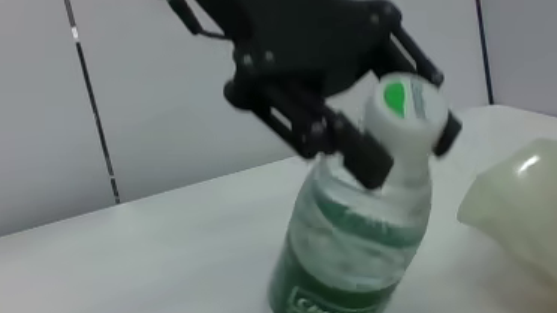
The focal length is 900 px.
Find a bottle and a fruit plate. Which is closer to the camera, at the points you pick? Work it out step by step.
Bottle: pixel (352, 238), depth ≈ 40.1 cm
Fruit plate: pixel (526, 201), depth ≈ 56.8 cm
Compare the depths: 40.1 < 56.8
Closer to the camera: bottle
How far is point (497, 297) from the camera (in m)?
0.520
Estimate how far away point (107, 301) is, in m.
0.625
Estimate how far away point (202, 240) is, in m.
0.717
